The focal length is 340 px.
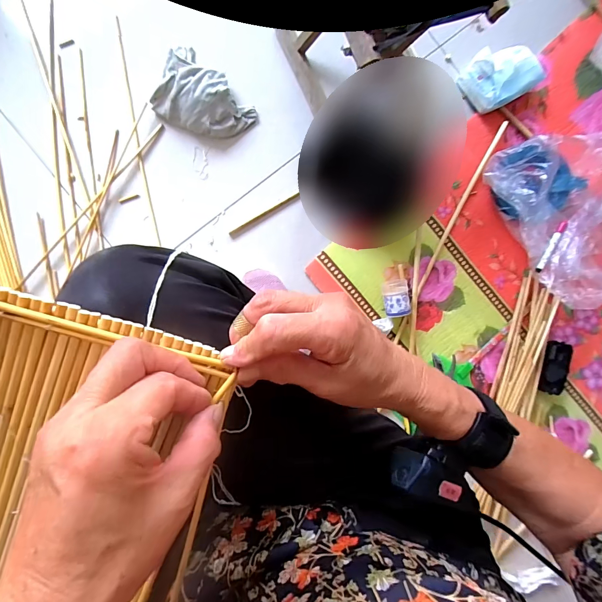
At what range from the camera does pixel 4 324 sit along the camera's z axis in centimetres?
20.2

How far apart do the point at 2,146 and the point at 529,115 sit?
3.498ft

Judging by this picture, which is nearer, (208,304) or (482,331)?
(208,304)

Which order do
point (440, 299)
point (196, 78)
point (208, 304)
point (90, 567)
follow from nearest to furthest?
1. point (90, 567)
2. point (208, 304)
3. point (196, 78)
4. point (440, 299)

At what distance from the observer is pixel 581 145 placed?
0.66 metres

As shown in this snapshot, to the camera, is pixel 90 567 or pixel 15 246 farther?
pixel 15 246

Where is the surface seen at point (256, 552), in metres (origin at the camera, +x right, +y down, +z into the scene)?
(-0.033, 0.187, 0.256)

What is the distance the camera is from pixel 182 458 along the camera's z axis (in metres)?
0.18

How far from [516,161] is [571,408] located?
57.9 cm

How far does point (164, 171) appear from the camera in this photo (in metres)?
0.69

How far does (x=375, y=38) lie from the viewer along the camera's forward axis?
1.523 ft

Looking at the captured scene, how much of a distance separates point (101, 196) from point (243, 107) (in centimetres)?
33.2

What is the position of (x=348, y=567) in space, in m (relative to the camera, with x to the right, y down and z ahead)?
(0.030, 0.168, 0.217)

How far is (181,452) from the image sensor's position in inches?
7.20

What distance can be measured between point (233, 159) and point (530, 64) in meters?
0.60

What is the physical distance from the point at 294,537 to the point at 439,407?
0.485 ft

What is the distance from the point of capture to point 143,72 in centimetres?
68.2

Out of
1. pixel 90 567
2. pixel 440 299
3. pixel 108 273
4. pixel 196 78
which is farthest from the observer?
pixel 440 299

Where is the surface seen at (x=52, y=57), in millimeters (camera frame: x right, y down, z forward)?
(-486, -475, 672)

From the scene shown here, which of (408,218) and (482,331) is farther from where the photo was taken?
(482,331)

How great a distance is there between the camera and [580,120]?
734 mm

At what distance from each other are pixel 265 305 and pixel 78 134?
0.70 meters

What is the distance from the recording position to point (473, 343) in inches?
29.50
